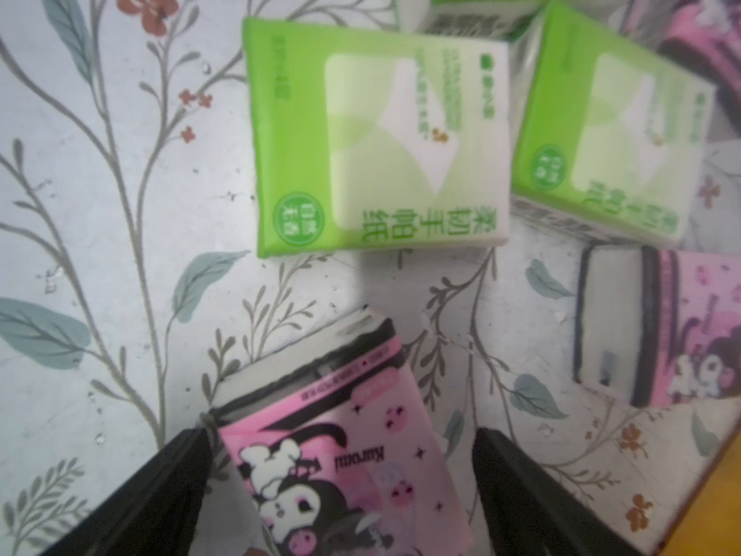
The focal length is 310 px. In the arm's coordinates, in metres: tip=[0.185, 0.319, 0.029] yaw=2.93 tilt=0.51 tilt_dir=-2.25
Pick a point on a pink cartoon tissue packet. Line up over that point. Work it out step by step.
Pink cartoon tissue packet: at (329, 439)
Spot straight below the gripper: (341, 450)
Gap right in the picture ~ -0.007 m
Gap up in the picture ~ 0.012 m
Picture right, in the arm's axes = (cos(yaw), sin(yaw)) = (cos(2.93), sin(2.93)) = (-0.978, 0.210)
Picture up, in the arm's axes = (-sin(yaw), cos(yaw)) = (-0.210, -0.978)
Move = gap right * picture right + gap up * picture up = -0.007 * (-0.978, 0.210) + 0.012 * (-0.210, -0.978) = (0.004, -0.013) m
Goal = tip + move = (0.185, 0.319) + (0.004, -0.013) = (0.189, 0.306) m
Length of the move = sqrt(0.004**2 + (-0.013)**2) = 0.014 m
Lined up already (within 0.02 m)? 0.014 < 0.02, so yes
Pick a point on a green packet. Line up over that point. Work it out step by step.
Green packet: at (382, 112)
Spot straight below the gripper: (341, 450)
Gap right in the picture ~ 0.006 m
Gap up in the picture ~ 0.088 m
Picture right, in the arm's axes = (cos(yaw), sin(yaw)) = (cos(2.93), sin(2.93)) = (-0.978, 0.210)
Picture up, in the arm's axes = (-sin(yaw), cos(yaw)) = (-0.210, -0.978)
Move = gap right * picture right + gap up * picture up = 0.006 * (-0.978, 0.210) + 0.088 * (-0.210, -0.978) = (-0.024, -0.085) m
Goal = tip + move = (0.185, 0.319) + (-0.024, -0.085) = (0.161, 0.234) m
Length of the move = sqrt((-0.024)**2 + (-0.085)**2) = 0.088 m
Lined up already (within 0.02 m)? 0.088 >= 0.02, so no
